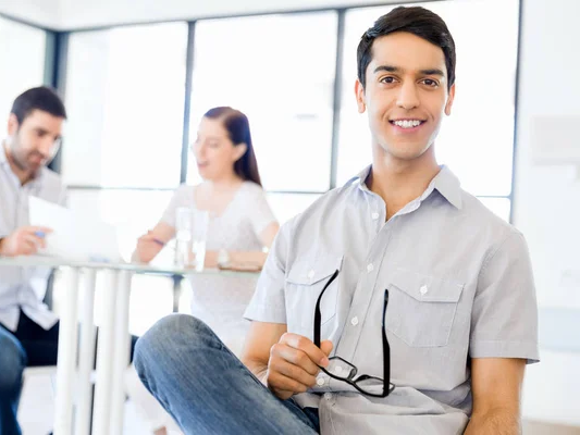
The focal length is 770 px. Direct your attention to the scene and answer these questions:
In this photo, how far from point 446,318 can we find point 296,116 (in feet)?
12.0

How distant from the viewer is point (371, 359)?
1.21m

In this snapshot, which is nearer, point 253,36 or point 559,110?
point 559,110

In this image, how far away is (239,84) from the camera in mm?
4977

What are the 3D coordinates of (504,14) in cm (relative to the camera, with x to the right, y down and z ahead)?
(118, -112, 428)

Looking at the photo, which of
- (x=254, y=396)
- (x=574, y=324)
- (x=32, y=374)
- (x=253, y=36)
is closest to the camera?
(x=254, y=396)

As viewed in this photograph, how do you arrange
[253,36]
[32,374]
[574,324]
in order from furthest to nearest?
[253,36]
[574,324]
[32,374]

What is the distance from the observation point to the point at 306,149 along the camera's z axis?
475 centimetres

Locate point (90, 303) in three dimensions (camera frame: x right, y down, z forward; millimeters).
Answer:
(-557, 242, 2161)

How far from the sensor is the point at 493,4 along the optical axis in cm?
429

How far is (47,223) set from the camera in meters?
2.21

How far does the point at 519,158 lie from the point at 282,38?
5.47 ft

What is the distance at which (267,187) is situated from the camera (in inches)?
192

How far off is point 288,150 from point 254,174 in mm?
1968

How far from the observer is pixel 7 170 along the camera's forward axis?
2.70 meters

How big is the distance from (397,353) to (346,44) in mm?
3670

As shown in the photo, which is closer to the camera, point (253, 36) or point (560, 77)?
point (560, 77)

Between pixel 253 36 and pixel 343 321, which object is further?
pixel 253 36

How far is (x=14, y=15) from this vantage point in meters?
5.26

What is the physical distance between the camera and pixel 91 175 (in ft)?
17.8

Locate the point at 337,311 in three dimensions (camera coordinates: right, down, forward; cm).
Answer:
(8, 15, 127)

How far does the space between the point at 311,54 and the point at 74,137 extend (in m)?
1.87

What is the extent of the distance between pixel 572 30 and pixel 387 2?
1054 mm
